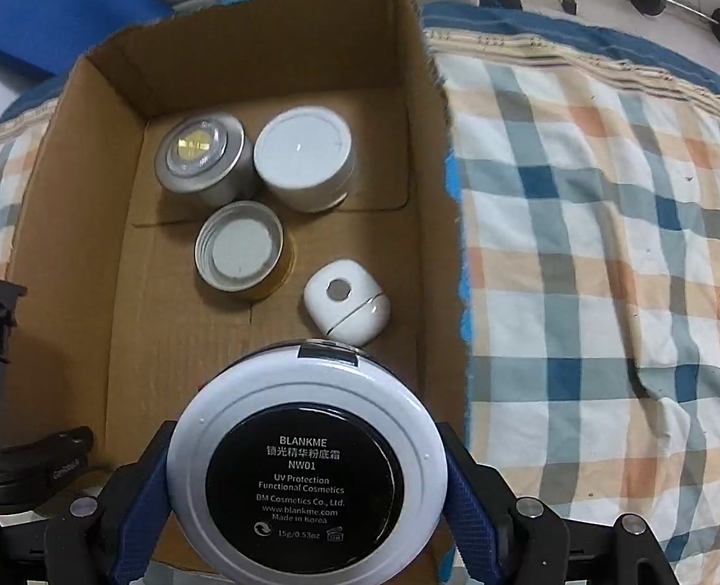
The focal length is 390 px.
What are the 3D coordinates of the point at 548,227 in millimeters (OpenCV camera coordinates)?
(140, -49, 266)

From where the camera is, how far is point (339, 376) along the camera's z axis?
0.295 ft

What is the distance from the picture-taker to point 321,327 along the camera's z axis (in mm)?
238

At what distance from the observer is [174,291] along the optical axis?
0.27 m

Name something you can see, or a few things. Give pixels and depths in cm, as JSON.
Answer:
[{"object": "silver tin", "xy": [203, 159], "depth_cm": 23.2}, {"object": "small white case", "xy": [346, 302], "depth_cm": 23.5}, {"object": "white round compact", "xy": [308, 477], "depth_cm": 8.6}, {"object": "gold-rimmed lid", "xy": [238, 245], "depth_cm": 25.0}, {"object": "checked blanket", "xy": [626, 210], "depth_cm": 26.1}, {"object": "cardboard box", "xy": [244, 83], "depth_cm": 29.0}]

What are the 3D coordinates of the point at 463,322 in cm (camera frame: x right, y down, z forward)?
(3.9, 1.0, 14.4)

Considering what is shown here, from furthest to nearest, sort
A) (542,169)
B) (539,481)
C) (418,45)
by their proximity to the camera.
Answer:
(542,169)
(539,481)
(418,45)

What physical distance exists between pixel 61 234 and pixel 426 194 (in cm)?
24.3

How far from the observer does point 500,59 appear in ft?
0.98

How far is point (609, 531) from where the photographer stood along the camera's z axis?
67 millimetres

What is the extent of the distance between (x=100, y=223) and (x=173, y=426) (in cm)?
23.4

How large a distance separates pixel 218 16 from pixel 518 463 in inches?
14.59

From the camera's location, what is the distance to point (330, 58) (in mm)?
270

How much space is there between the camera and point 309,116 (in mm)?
247

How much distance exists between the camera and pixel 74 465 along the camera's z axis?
140 millimetres

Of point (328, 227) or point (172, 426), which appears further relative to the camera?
point (328, 227)

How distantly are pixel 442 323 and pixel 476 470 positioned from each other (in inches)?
3.90

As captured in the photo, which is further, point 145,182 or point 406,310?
point 145,182
